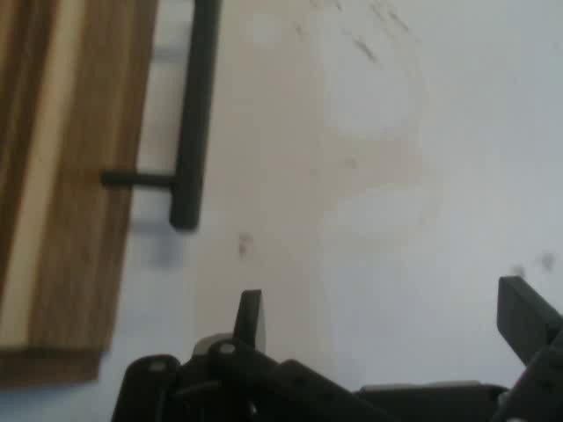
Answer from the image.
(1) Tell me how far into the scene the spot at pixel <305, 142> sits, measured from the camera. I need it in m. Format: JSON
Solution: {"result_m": 0.368}
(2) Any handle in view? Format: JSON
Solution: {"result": true}
